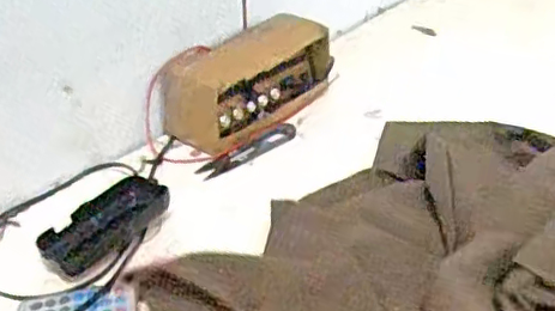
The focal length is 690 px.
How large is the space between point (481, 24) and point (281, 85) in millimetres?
350

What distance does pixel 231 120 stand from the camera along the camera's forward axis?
0.664m

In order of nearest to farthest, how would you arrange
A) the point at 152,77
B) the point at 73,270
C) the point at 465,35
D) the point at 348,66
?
the point at 73,270
the point at 152,77
the point at 348,66
the point at 465,35

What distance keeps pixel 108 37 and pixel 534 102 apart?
1.428 ft

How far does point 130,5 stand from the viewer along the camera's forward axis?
0.607m

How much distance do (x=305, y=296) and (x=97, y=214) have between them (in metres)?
0.185

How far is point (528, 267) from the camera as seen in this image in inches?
17.14

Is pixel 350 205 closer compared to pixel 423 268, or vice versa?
pixel 423 268

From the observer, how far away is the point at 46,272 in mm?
521

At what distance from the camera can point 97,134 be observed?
0.636 m

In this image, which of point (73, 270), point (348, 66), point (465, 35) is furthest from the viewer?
point (465, 35)

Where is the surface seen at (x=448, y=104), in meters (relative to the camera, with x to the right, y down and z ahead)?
(0.179, -0.053, 0.729)

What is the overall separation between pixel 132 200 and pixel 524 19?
61.4 cm

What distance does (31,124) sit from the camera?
0.577 m

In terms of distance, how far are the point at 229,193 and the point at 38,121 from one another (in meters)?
0.173

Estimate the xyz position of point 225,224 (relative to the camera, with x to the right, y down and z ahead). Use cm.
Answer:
(-4.3, 5.8, 58.3)

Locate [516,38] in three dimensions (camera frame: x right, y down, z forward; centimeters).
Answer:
(29.7, -14.5, 86.9)

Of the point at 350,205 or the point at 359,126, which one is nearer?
the point at 350,205

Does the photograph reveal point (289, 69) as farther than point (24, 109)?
Yes

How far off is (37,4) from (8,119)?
96 millimetres

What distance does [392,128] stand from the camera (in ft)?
2.128

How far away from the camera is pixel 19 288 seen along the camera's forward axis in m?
0.511

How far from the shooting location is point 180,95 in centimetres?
67.4
